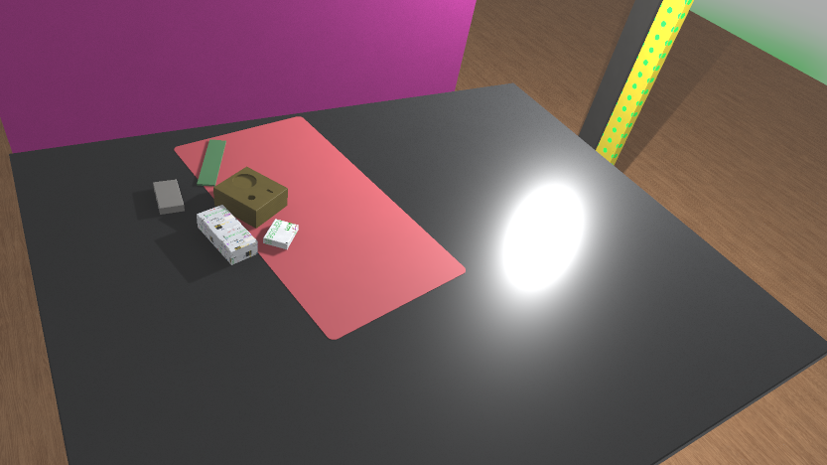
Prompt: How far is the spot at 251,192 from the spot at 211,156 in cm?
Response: 17.2 centimeters

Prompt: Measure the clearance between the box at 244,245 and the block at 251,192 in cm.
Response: 1.3 centimeters

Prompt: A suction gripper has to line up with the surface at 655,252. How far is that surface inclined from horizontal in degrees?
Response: 0 degrees

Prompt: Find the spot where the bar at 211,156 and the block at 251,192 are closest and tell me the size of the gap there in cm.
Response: 3.5 centimeters

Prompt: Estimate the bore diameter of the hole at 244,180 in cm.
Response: 4.1 centimeters

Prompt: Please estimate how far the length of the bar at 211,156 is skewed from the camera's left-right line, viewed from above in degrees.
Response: 85 degrees

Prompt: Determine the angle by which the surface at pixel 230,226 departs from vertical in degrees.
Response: 90 degrees

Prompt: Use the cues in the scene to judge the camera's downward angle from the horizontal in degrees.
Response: 41 degrees

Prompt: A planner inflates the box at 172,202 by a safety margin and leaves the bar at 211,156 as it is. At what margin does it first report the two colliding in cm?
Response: 3.2 centimeters

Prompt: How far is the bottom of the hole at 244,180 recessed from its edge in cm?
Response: 0.4 centimeters

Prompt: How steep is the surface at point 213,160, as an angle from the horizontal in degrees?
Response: 0 degrees

